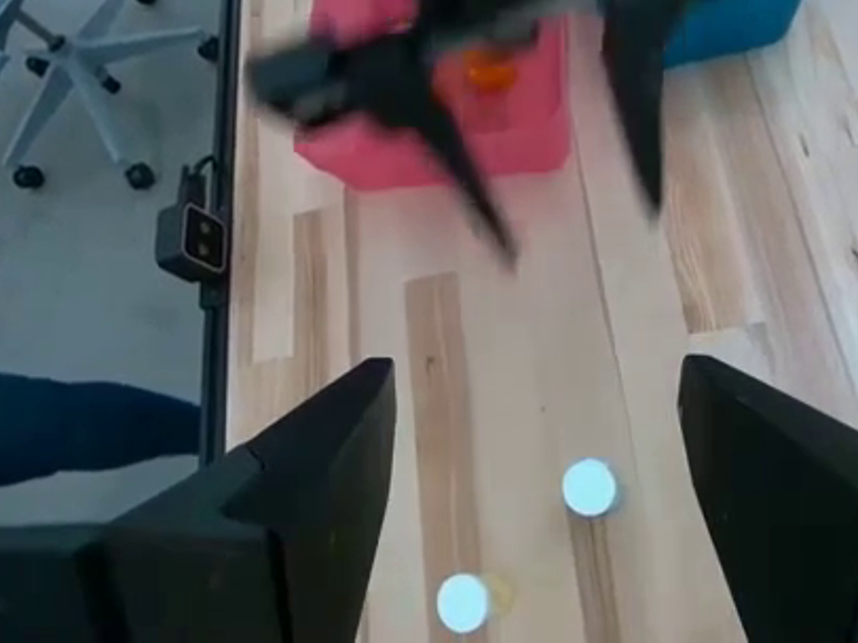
Does the white cap at <586, 483> stretch wider than 4.6 centimeters? Answer: Nope
Farther one, the blue bin or the white cap at <586, 483>? Answer: blue bin
